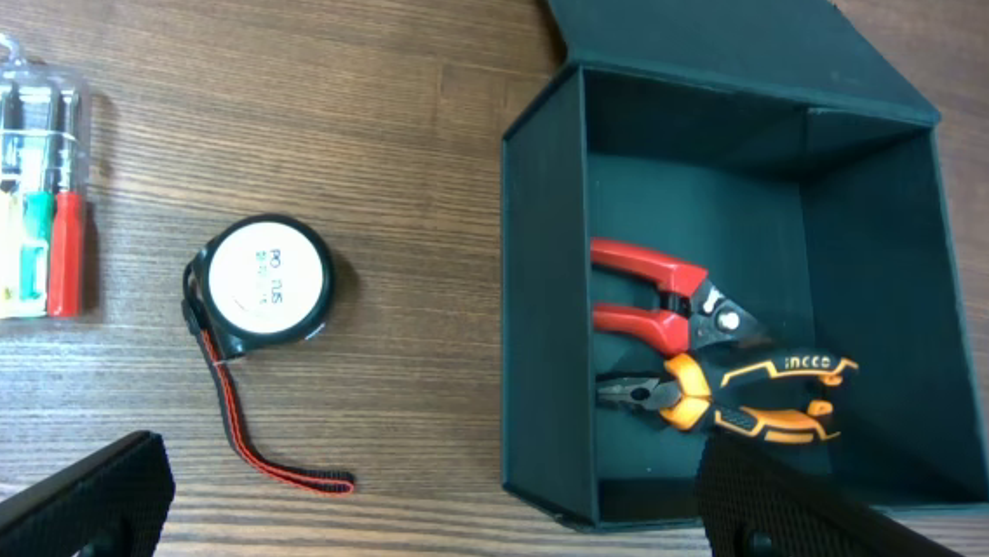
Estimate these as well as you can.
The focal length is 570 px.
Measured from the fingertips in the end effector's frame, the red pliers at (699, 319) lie 13.7 cm to the right, 8.6 cm down and 18.1 cm forward.
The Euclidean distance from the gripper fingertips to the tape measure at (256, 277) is 14.9 cm.
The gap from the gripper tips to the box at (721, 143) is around 27.0 cm.
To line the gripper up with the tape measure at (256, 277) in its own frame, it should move 7.1 cm to the left and 3.3 cm down.
